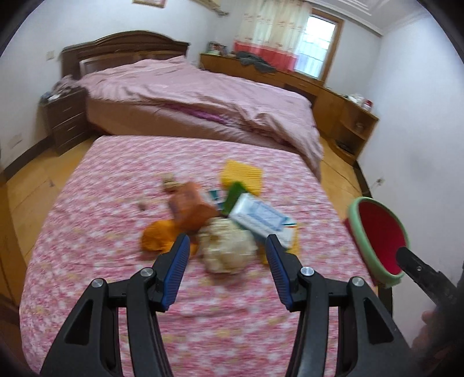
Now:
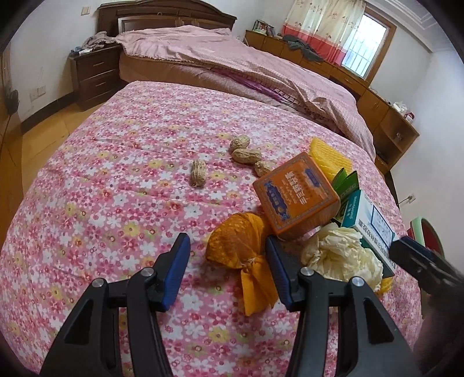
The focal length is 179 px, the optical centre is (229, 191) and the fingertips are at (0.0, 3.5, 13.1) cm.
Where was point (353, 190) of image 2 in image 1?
[240, 193]
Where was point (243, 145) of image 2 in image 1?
[169, 179]
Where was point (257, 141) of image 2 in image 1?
[183, 174]
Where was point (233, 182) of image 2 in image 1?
[163, 203]
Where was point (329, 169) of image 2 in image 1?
[233, 182]
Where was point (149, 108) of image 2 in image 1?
[112, 161]
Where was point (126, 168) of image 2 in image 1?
[104, 204]
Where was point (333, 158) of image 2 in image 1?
[241, 172]
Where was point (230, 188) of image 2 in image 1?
[161, 207]
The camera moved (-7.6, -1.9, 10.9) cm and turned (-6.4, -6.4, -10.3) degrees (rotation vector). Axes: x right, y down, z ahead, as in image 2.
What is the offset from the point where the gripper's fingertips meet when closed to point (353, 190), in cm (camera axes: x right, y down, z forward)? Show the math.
In image 1: (240, 193)
Lens distortion: too large to triangulate
Depth ≈ 14.7 cm
Right of the camera ≈ 12.3 cm
Down from the camera ≈ -0.2 cm
From the fingertips = (right, down, depth) − fingertips = (12.3, -0.2, 14.7) − (0.0, 3.5, 13.1) = (12.3, -3.7, 1.6) cm
Would closing now pinch that exact spot? no
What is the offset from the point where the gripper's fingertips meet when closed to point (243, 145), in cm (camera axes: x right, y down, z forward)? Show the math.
In image 1: (169, 179)
Lens distortion: small
Corrected for the turn = (169, 179) rotated by (6.4, 6.4, 10.3) degrees = (194, 151)
Disparity in x = 194 − 243 = -49 px
Pixels from centre = 194 − 229 = -35 px
Depth = (focal length × move right − pixels from centre × move ahead) / disparity = (179 × (-7.6) − (-35) × 10.9) / (-49) = (-1360.4 − (-381.5)) / (-49) = -978.9 / (-49) = 20.0 cm
Right of the camera ≈ 1.6 cm
Down from the camera ≈ -5.3 cm
From the fingertips = (right, down, depth) − fingertips = (1.6, -5.3, 20.0) − (0.0, 3.5, 13.1) = (1.6, -8.8, 6.9) cm
Would closing now pinch that exact spot? no
